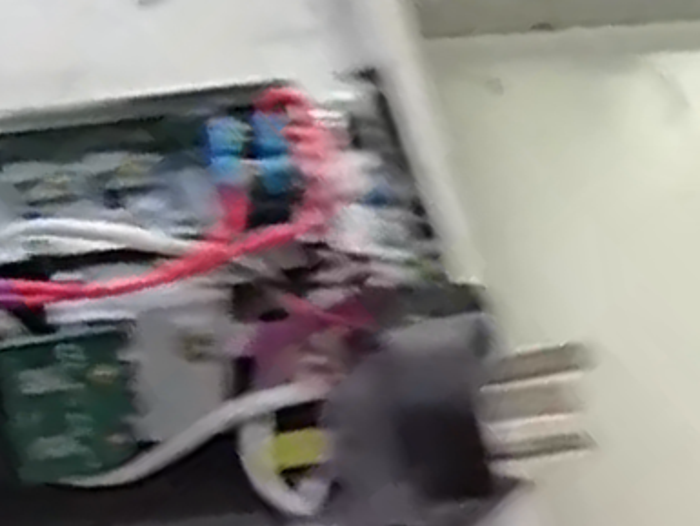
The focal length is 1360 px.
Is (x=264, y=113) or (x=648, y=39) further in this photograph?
(x=648, y=39)

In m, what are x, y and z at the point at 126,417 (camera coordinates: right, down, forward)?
(-0.088, 0.061, 0.534)

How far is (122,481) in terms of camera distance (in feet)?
1.806

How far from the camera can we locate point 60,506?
551mm

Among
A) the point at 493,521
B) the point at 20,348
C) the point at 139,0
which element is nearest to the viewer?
the point at 20,348

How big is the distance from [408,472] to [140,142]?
1.063 ft

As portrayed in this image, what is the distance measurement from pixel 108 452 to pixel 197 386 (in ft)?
0.163

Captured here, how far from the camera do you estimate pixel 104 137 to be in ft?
1.762

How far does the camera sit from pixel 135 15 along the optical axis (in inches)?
33.65

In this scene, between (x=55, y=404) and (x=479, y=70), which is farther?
(x=479, y=70)

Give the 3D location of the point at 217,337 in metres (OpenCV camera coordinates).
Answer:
(-0.050, 0.028, 0.511)

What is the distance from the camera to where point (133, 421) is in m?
0.534

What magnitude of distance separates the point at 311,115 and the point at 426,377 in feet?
0.987

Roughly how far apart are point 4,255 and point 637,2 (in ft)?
1.809

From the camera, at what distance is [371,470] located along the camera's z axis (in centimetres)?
24.6

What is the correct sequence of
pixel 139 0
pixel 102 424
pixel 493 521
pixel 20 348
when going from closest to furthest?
pixel 20 348, pixel 102 424, pixel 493 521, pixel 139 0

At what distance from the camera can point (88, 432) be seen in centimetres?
53.3

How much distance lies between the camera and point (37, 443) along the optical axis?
529mm

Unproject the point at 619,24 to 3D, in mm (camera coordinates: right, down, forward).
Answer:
(179, -160, 922)

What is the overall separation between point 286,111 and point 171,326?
0.100 meters

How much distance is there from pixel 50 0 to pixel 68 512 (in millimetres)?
412

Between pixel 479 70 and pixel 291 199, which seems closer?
pixel 291 199

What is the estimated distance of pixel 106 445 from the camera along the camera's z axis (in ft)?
1.772
